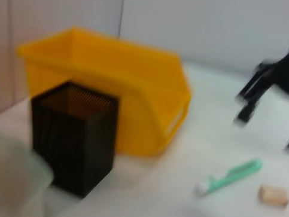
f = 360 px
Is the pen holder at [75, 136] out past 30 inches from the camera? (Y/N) N
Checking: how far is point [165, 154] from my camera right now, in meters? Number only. 0.506
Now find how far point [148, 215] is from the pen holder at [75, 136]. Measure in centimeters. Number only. 12.0
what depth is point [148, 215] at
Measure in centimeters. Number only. 40.4
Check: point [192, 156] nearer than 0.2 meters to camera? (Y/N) N
